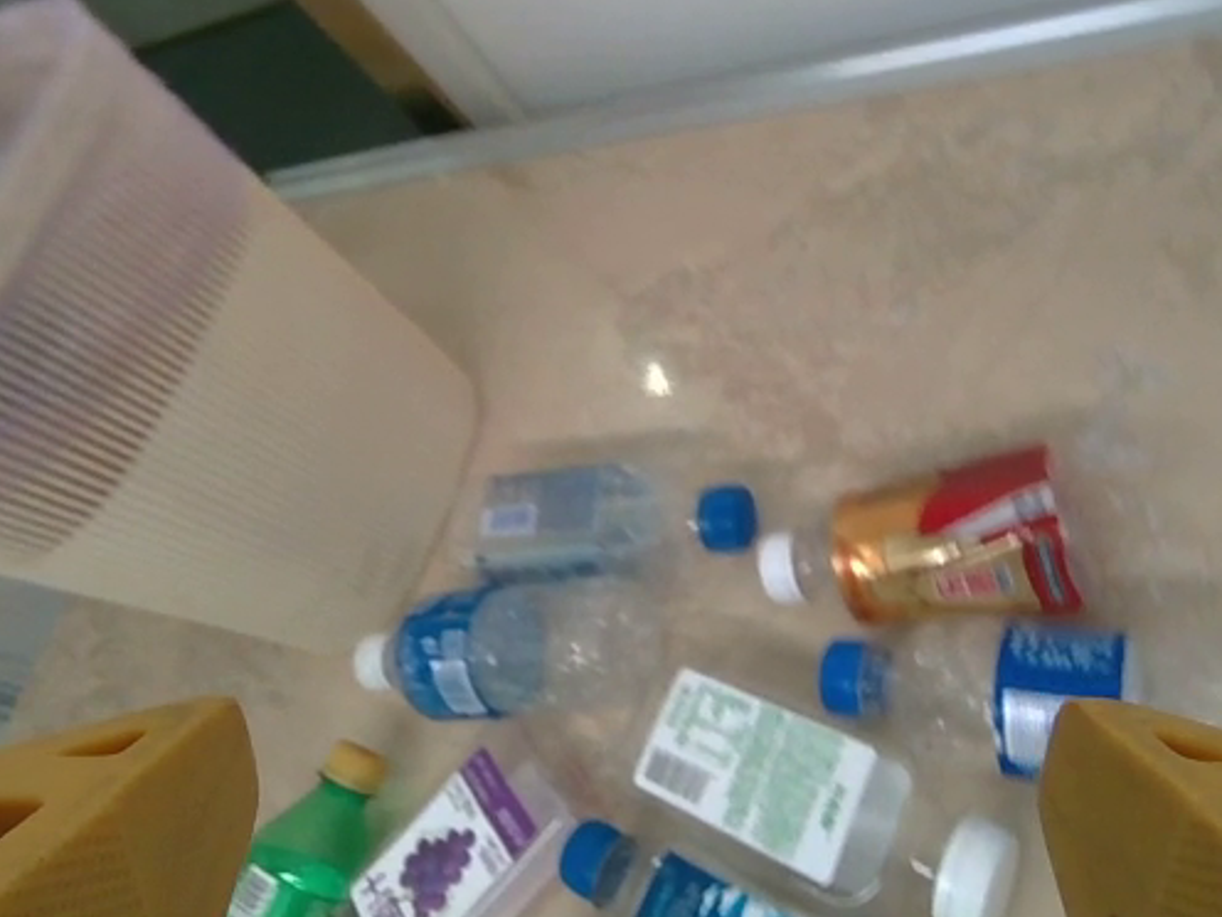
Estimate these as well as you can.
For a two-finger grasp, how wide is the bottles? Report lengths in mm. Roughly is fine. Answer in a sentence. Width-wise, the bottles comes in at 56 mm.
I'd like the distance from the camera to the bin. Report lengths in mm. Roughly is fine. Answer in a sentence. The bin lies at roughly 409 mm from the camera.
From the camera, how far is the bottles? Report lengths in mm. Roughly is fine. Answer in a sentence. The camera's distance to the bottles comes out to 385 mm.
